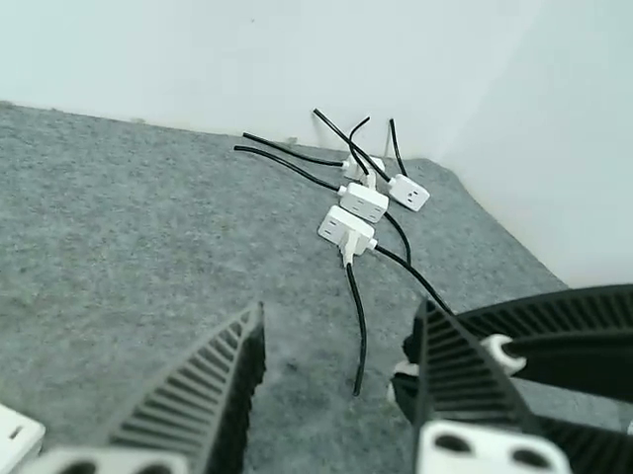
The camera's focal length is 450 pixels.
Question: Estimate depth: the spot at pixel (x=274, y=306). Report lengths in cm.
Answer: 32.7

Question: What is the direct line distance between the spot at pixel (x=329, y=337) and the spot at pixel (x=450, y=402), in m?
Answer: 0.241

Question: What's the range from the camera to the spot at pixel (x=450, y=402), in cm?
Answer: 8.9

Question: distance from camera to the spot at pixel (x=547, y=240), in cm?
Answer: 63.0

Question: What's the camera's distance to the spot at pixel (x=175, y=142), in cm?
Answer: 44.1

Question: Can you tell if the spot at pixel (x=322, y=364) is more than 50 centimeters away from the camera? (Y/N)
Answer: N

